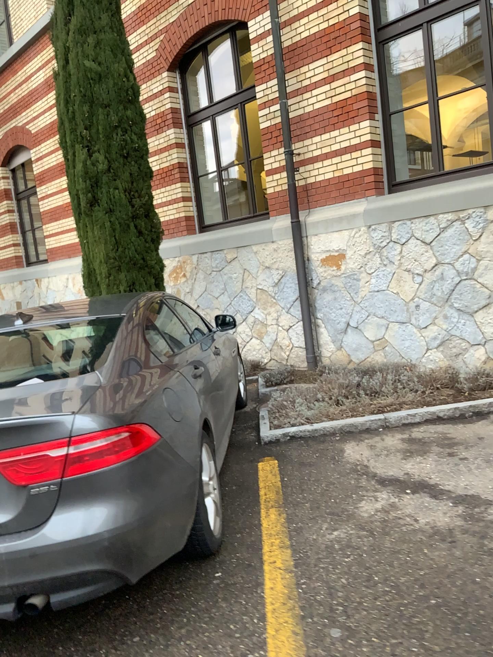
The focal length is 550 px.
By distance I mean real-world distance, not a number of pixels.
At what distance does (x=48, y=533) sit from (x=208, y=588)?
86 centimetres

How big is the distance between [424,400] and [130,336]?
284 centimetres

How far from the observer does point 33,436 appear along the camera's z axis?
2062 mm

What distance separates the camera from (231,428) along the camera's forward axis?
189 inches

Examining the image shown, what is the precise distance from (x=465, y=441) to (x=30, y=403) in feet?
9.36

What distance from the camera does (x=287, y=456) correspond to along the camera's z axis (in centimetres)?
406

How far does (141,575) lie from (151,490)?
1.81 feet

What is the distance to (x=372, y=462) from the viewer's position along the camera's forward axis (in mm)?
3678

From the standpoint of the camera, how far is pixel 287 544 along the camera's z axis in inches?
110

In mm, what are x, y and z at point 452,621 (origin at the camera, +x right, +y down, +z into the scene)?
(773, 1122, 2051)

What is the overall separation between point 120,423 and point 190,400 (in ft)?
1.51

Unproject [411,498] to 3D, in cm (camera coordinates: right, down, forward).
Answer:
(93, 99, 308)

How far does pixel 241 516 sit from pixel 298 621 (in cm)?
102

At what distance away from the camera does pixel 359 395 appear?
15.7 ft

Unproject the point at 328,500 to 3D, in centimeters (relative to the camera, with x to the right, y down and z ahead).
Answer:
(49, 105, 321)

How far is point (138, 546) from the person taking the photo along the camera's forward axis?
86.2 inches

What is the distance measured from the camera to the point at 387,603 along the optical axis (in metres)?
2.21

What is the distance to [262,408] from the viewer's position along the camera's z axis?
4793 mm
